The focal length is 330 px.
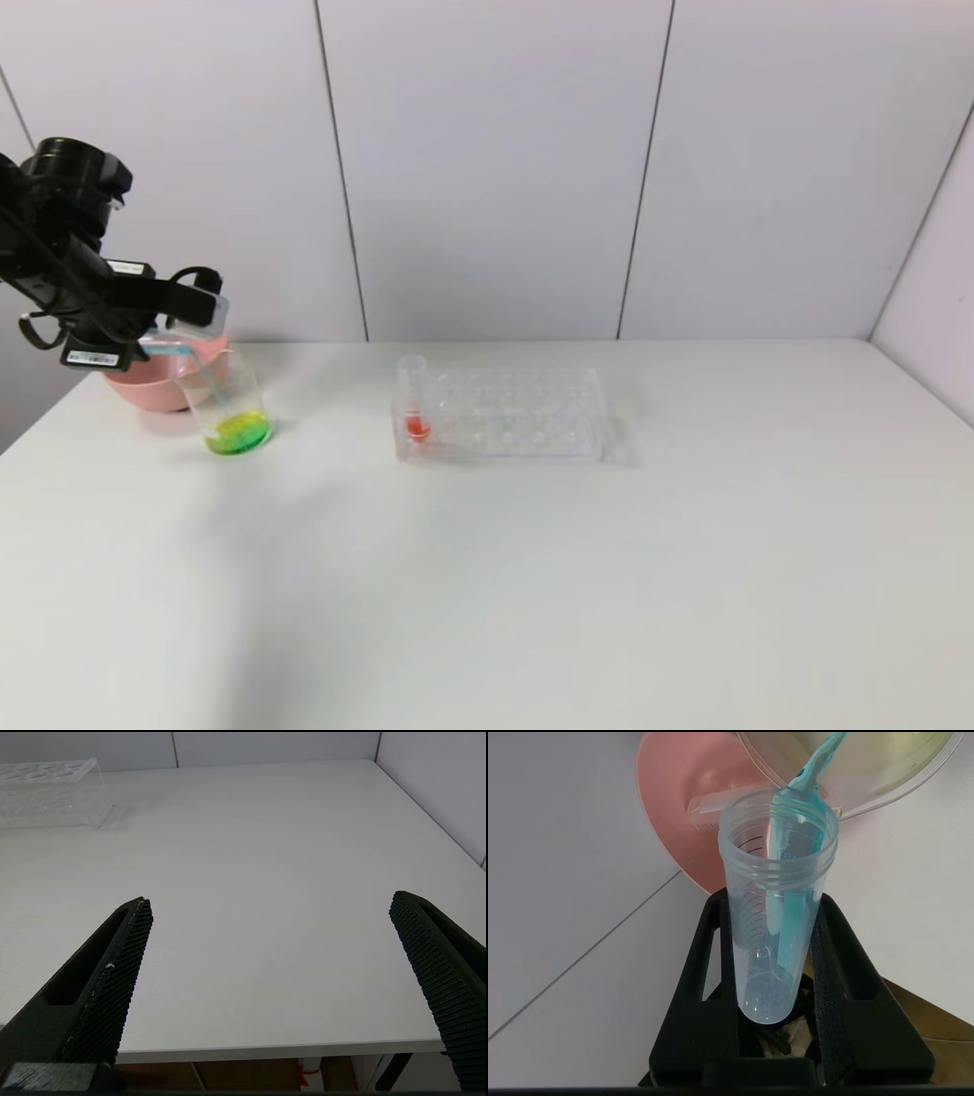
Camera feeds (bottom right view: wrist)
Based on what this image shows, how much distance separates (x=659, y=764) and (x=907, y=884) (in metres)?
0.210

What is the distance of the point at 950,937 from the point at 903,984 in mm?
94

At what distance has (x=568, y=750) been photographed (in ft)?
0.840

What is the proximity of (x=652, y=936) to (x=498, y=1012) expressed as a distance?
0.193 m

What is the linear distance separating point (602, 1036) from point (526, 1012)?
13.2cm

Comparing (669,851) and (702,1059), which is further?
(669,851)

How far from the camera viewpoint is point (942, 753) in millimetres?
86

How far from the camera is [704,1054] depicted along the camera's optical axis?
0.068 metres

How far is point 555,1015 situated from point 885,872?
0.368m

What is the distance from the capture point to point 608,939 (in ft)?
1.274

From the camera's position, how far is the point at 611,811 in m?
0.313

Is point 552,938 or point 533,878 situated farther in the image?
point 552,938

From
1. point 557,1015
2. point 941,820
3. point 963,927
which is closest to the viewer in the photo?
point 941,820

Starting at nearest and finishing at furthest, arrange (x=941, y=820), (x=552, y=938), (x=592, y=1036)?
(x=941, y=820) → (x=552, y=938) → (x=592, y=1036)

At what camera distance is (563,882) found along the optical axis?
30.7cm

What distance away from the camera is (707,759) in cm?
24.9

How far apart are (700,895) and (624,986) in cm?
17.6

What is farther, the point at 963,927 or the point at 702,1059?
the point at 963,927

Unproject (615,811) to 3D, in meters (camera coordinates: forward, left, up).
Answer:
(0.318, 0.111, 0.099)

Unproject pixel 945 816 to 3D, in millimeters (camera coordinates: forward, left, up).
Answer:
(200, -136, 62)

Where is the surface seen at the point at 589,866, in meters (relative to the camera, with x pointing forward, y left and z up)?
(0.321, 0.138, 0.046)

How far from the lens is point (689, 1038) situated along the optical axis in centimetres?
7.1

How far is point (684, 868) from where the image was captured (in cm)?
29.0
